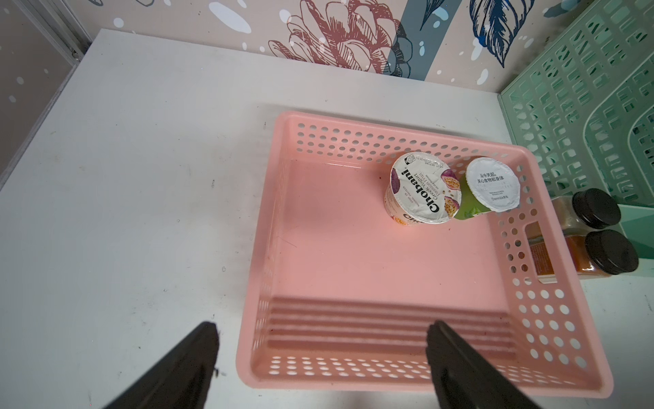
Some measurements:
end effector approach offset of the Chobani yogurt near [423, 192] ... 19.8 centimetres
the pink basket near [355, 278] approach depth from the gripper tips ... 15.6 centimetres
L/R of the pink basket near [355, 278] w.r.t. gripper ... Right
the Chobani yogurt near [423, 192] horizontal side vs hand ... Right
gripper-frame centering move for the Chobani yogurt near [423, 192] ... Right 12.5 centimetres and down 3.4 centimetres
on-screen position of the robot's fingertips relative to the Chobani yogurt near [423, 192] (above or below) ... Below
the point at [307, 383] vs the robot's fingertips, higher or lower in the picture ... Lower
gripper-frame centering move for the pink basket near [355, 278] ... Right 4.1 centimetres and down 12.8 centimetres
